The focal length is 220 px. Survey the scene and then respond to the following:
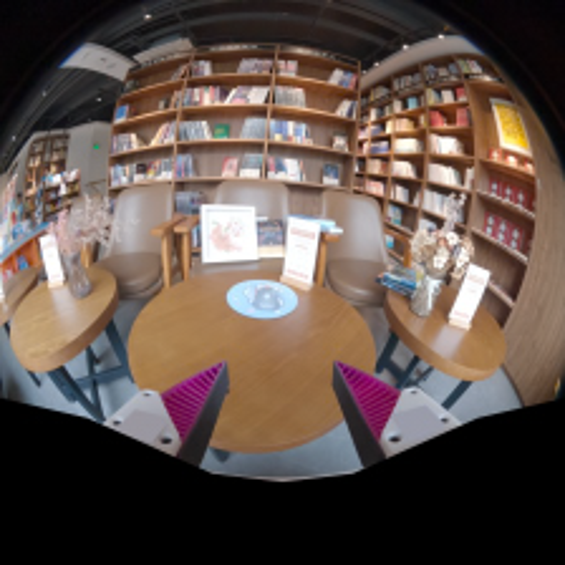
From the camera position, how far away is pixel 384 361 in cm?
97.1

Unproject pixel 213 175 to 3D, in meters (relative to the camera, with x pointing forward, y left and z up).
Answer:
(2.023, 0.719, 1.099)

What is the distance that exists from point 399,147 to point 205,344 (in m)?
3.32

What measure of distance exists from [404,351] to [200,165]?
7.955 ft

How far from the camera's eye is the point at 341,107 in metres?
1.63

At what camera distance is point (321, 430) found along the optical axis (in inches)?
11.72

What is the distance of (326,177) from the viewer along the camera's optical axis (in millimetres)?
2029

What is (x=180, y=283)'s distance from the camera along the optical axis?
2.121 ft

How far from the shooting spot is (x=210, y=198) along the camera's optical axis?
210.8cm

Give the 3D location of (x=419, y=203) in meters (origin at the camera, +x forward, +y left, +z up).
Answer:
(2.157, -1.652, 0.943)

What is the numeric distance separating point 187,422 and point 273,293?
0.54 m

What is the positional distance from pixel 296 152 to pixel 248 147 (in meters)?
0.50

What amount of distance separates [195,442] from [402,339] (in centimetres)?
64.3

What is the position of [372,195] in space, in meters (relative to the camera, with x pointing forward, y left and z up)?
(3.534, -1.607, 1.546)

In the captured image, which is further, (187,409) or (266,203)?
(266,203)

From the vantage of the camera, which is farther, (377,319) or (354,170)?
(354,170)

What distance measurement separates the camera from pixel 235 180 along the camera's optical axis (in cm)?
118.3

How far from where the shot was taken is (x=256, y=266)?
3.436 feet

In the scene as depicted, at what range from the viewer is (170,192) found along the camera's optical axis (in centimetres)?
110.5

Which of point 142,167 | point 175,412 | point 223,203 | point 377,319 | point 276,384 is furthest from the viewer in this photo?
point 142,167

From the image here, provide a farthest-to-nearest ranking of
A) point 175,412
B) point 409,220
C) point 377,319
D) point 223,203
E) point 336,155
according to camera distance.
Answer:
point 409,220 → point 336,155 → point 377,319 → point 223,203 → point 175,412

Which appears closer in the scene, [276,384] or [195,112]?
[276,384]

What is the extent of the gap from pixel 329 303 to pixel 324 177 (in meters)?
1.80
